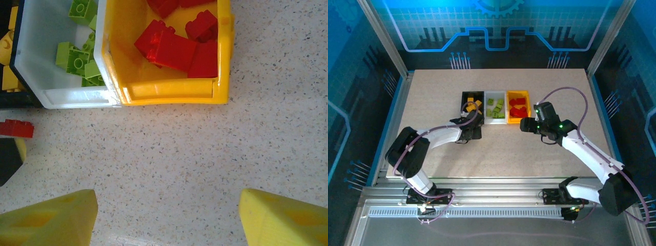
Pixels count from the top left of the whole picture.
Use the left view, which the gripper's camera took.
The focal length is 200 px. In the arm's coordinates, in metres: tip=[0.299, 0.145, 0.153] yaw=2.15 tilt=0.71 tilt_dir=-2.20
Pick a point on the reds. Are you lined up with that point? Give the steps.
Reds: pixel (177, 48)
Spot straight below the gripper: (204, 179)
Error right in the image ≈ -0.014 m
Error up in the image ≈ 0.130 m
Image right, in the arm's axes = (cos(yaw), sin(yaw)) = (cos(2.15), sin(2.15)) = (-0.547, 0.837)
Image up, in the arm's axes = (-sin(yaw), cos(yaw)) = (-0.837, -0.547)
Move = error right * image right + error up * image up = -0.014 * (-0.547, 0.837) + 0.130 * (-0.837, -0.547) = (-0.101, -0.083) m
New position = tip + move = (0.299, 0.145) + (-0.101, -0.083) = (0.198, 0.062) m
Length of the move = sqrt((-0.101)^2 + (-0.083)^2) = 0.131 m
Lined up (within 0.02 m)? 0.131 >= 0.02, so no
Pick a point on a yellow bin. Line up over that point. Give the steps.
Yellow bin: pixel (169, 93)
Spot straight below the gripper: (204, 179)
Error right in the image ≈ -0.029 m
Error up in the image ≈ 0.091 m
Image right, in the arm's axes = (cos(yaw), sin(yaw)) = (cos(2.15), sin(2.15)) = (-0.547, 0.837)
Image up, in the arm's axes = (-sin(yaw), cos(yaw)) = (-0.837, -0.547)
Move = error right * image right + error up * image up = -0.029 * (-0.547, 0.837) + 0.091 * (-0.837, -0.547) = (-0.060, -0.074) m
New position = tip + move = (0.299, 0.145) + (-0.060, -0.074) = (0.239, 0.071) m
Length of the move = sqrt((-0.060)^2 + (-0.074)^2) = 0.095 m
Lined up before moving (within 0.02 m)? 0.095 >= 0.02, so no
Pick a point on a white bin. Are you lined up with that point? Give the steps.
White bin: pixel (77, 96)
Spot straight below the gripper: (204, 179)
Error right in the image ≈ -0.148 m
Error up in the image ≈ 0.101 m
Image right, in the arm's axes = (cos(yaw), sin(yaw)) = (cos(2.15), sin(2.15)) = (-0.547, 0.837)
Image up, in the arm's axes = (-sin(yaw), cos(yaw)) = (-0.837, -0.547)
Move = error right * image right + error up * image up = -0.148 * (-0.547, 0.837) + 0.101 * (-0.837, -0.547) = (-0.004, -0.179) m
New position = tip + move = (0.299, 0.145) + (-0.004, -0.179) = (0.295, -0.034) m
Length of the move = sqrt((-0.004)^2 + (-0.179)^2) = 0.179 m
Lined up (within 0.02 m)? 0.179 >= 0.02, so no
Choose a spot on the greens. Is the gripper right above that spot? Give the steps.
Greens: pixel (77, 61)
Spot straight below the gripper: (204, 179)
Error right in the image ≈ -0.151 m
Error up in the image ≈ 0.148 m
Image right, in the arm's axes = (cos(yaw), sin(yaw)) = (cos(2.15), sin(2.15)) = (-0.547, 0.837)
Image up, in the arm's axes = (-sin(yaw), cos(yaw)) = (-0.837, -0.547)
Move = error right * image right + error up * image up = -0.151 * (-0.547, 0.837) + 0.148 * (-0.837, -0.547) = (-0.041, -0.207) m
New position = tip + move = (0.299, 0.145) + (-0.041, -0.207) = (0.258, -0.062) m
Length of the move = sqrt((-0.041)^2 + (-0.207)^2) = 0.211 m
Lined up (within 0.02 m)? 0.211 >= 0.02, so no
